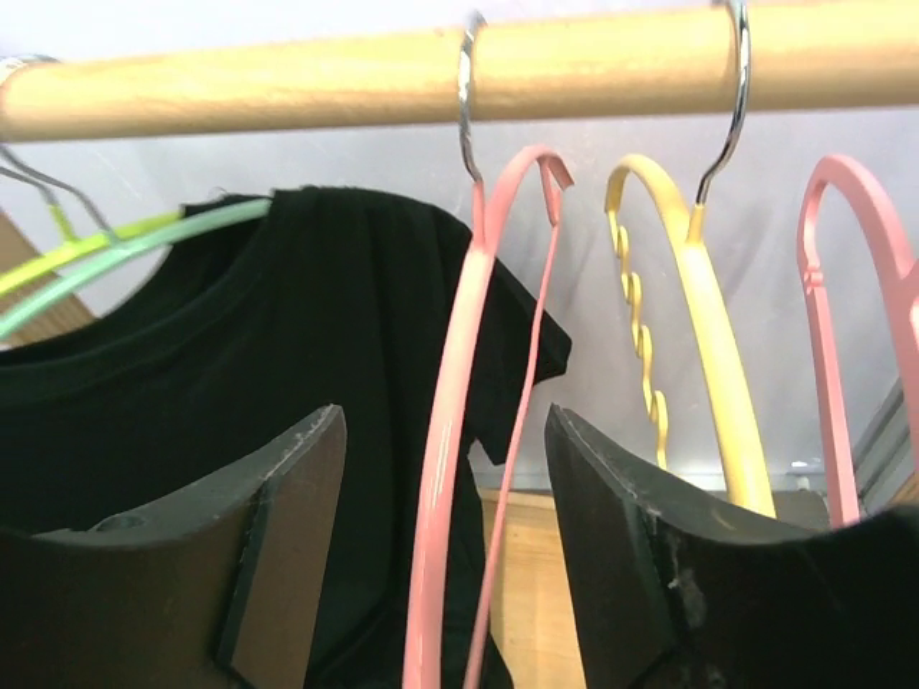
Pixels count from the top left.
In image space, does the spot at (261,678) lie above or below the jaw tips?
below

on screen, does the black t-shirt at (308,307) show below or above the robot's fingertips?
above

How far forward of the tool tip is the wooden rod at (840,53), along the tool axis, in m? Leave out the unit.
0.072

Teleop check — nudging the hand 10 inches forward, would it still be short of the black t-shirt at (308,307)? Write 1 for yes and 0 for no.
0

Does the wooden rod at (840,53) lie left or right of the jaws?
right

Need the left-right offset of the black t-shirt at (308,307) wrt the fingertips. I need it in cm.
left by 8.3

